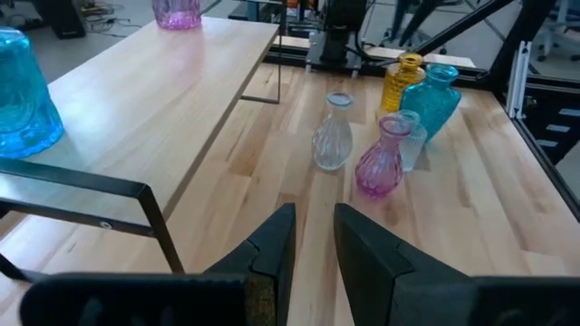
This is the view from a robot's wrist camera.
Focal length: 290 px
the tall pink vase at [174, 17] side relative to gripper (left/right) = left
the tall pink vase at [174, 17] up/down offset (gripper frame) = 11.4 centimeters up
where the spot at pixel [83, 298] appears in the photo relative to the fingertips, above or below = below
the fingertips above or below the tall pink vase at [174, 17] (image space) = below
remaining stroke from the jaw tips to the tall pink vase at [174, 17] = 37.9 centimeters
